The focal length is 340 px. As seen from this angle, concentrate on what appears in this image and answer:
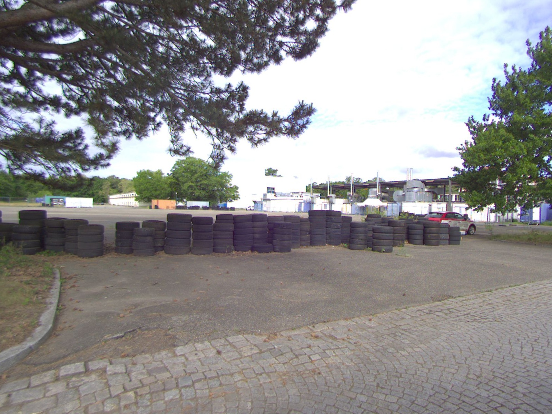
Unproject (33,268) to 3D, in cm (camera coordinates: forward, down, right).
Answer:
(624, 109, -449)

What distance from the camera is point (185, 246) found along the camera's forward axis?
10146mm

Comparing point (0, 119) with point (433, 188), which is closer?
point (0, 119)

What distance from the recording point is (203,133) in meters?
6.41

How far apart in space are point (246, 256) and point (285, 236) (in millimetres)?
1803

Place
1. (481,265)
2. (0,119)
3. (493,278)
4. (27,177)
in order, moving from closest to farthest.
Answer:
1. (0,119)
2. (493,278)
3. (481,265)
4. (27,177)

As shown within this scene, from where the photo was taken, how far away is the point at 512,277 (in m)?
7.53

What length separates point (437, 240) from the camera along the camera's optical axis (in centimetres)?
1538

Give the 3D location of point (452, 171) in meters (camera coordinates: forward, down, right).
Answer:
(20.60, -2.08, 10.63)

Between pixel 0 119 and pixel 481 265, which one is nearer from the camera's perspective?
pixel 0 119

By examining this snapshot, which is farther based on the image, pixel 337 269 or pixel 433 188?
pixel 433 188

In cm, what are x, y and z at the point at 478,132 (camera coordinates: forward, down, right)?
(1616, -340, 958)

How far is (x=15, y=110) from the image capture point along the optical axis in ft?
20.7

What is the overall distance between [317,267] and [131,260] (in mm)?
4466

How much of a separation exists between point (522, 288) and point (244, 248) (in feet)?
23.6

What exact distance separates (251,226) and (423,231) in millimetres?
8295

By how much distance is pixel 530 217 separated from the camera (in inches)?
1870

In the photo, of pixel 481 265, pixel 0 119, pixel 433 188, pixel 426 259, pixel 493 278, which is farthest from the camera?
pixel 433 188

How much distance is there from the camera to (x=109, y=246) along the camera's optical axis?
34.2 feet

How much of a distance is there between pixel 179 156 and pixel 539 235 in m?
19.0

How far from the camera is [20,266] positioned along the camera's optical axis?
6177mm

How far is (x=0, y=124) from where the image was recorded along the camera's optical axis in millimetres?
6319

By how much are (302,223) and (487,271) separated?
601cm
